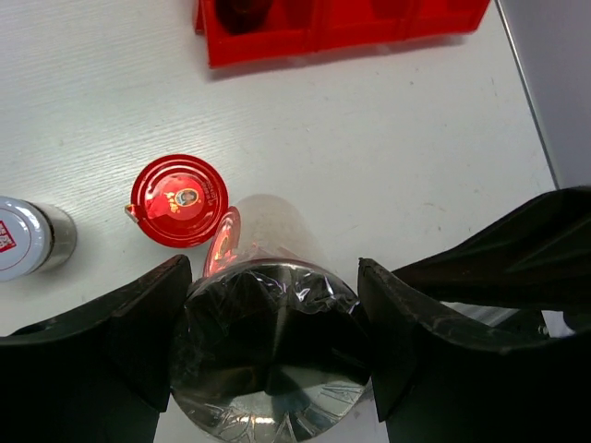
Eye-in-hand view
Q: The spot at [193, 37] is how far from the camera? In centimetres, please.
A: 38.8 centimetres or so.
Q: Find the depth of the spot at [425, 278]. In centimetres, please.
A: I'd say 12.1 centimetres.
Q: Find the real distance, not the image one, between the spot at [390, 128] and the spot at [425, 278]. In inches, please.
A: Estimated: 14.9 inches.
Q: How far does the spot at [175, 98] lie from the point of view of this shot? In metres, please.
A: Approximately 0.381 metres.
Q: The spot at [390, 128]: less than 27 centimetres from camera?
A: No
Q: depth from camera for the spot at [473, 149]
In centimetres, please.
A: It's roughly 50.4 centimetres from the lens.
